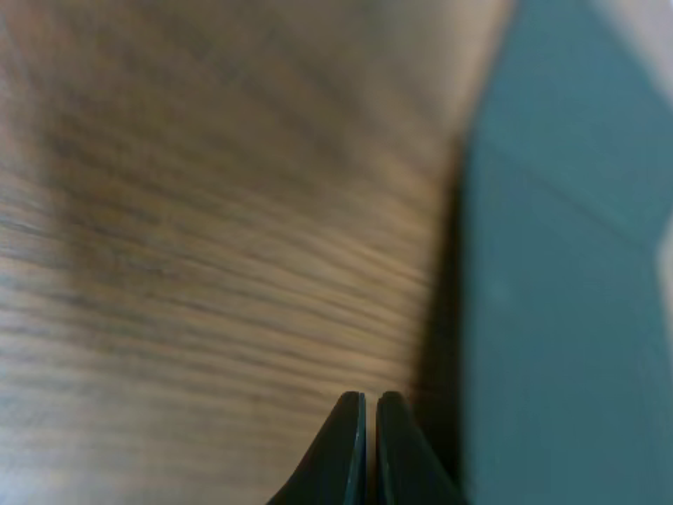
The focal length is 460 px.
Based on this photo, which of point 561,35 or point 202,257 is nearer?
point 202,257

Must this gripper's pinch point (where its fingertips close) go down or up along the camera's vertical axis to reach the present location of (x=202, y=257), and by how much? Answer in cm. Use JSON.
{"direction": "up", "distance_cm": 3.3}

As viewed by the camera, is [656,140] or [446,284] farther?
[656,140]

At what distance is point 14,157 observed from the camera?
9.7 centimetres

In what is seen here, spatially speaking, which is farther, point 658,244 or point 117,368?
point 658,244

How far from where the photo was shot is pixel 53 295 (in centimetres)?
10.8

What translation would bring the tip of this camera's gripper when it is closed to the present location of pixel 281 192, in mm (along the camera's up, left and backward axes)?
(51, 21, -35)

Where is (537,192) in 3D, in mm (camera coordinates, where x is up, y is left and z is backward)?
(26, -87, -191)

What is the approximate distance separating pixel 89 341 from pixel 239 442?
57 millimetres

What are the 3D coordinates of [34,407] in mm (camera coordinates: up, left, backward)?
(-37, 71, -111)

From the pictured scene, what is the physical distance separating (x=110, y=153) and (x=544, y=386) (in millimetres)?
223

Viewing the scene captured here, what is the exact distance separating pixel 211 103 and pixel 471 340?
13.7 centimetres

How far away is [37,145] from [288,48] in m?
0.063

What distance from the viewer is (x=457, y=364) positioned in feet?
0.631

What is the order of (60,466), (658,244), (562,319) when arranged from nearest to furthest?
1. (60,466)
2. (562,319)
3. (658,244)

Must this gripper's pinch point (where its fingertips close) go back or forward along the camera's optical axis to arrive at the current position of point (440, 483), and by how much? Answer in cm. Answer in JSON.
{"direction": "back", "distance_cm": 3.7}

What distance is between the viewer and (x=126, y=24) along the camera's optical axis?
0.101 meters

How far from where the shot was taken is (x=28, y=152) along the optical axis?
3.87 inches

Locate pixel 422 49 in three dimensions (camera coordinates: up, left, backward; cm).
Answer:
(6.4, -2.8, -14.3)

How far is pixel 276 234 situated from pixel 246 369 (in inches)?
1.65

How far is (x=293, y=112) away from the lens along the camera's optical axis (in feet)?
0.414

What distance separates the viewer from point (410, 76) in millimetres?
143

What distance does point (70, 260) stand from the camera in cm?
10.7

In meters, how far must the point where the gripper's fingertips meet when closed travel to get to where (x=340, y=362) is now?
0.063

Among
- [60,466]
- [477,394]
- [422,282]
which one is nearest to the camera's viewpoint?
[60,466]

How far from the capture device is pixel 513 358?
0.681 feet

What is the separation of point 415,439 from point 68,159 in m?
0.092
